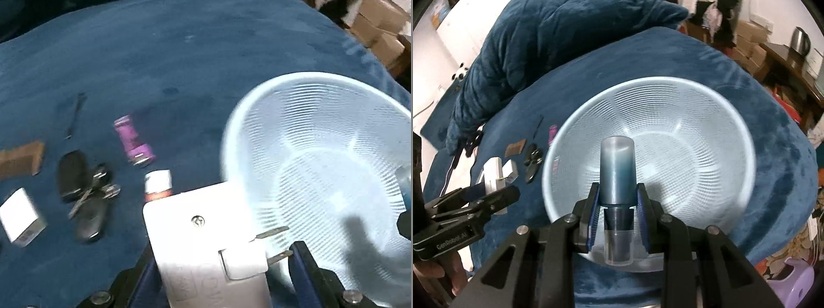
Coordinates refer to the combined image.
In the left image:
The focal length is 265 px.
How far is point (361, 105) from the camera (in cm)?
29.4
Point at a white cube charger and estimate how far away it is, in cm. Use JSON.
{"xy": [19, 217], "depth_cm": 21.0}
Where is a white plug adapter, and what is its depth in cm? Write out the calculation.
Location: (210, 271)
Edge pixels: (162, 277), (264, 250)
Size in the image = √((264 − 162)² + (277 − 250)²) = 106 px
Physical size ≈ 4.1 cm
Depth = focal length × physical size / size in the image = 265 × 4.1 / 106 = 10.2 cm
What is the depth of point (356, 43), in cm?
51.7
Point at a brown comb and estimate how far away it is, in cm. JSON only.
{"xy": [15, 161], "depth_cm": 26.0}
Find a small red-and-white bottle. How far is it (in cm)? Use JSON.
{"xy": [157, 185], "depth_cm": 26.2}
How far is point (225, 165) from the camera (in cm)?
20.4
